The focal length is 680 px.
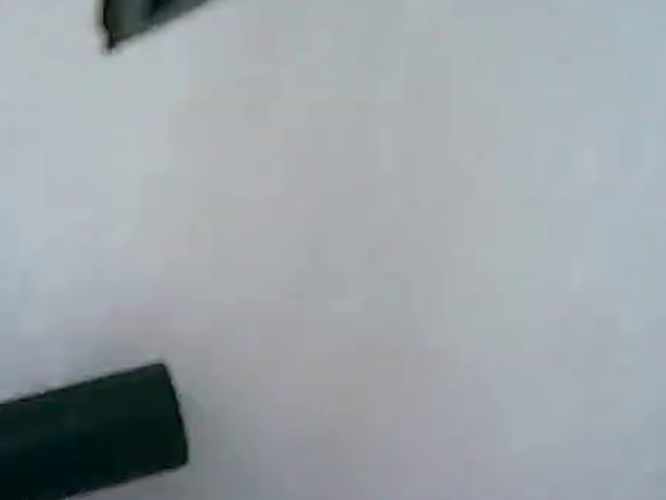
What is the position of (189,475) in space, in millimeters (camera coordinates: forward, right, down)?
(270, -57, 90)

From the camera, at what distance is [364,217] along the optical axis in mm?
274

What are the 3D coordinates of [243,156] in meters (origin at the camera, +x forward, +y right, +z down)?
(0.272, -0.036, -0.038)

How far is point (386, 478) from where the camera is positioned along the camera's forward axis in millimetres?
273

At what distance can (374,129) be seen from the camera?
27.4 cm

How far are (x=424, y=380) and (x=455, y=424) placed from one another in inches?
0.80

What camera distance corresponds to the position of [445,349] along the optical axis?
10.78 inches

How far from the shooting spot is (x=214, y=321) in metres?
0.272

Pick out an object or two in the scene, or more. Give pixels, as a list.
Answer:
- sleeve (75,439)

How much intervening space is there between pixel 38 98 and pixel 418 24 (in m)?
0.158

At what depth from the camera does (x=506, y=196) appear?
0.275m

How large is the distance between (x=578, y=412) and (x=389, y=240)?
3.84 inches

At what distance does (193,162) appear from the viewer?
0.272 m

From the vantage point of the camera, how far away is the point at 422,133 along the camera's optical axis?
275mm

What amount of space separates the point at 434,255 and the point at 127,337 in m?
0.128
